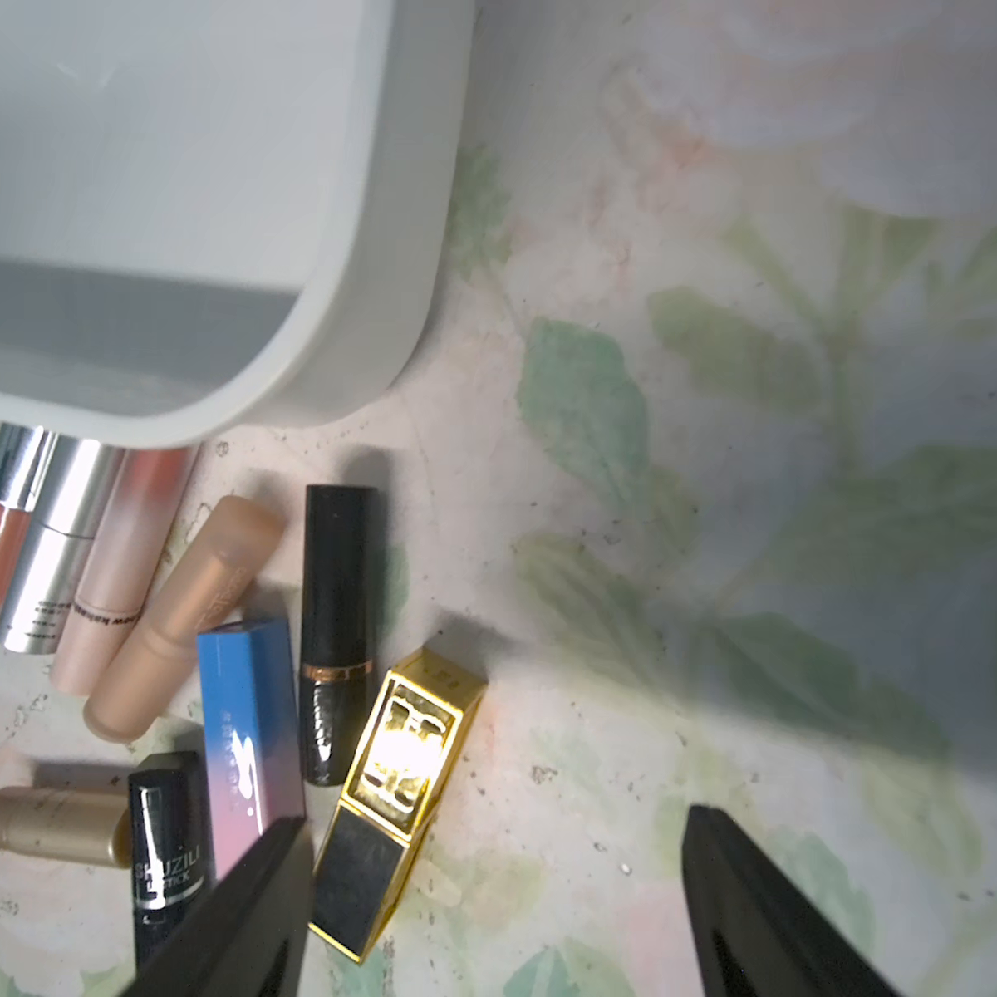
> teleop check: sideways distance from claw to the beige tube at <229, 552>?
Left 0.077 metres
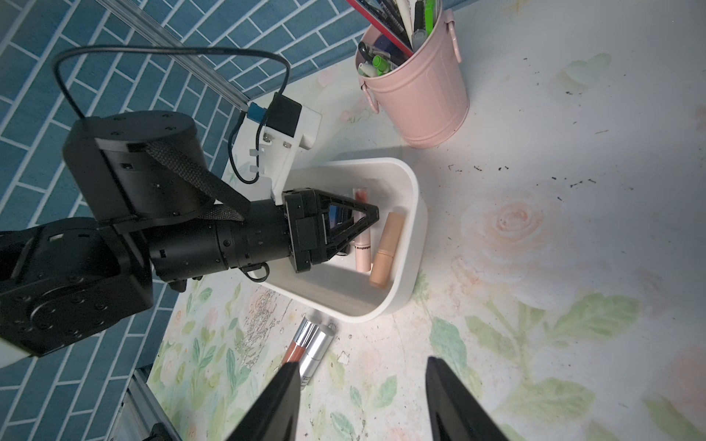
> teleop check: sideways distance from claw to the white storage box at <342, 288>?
Left 0.021 metres
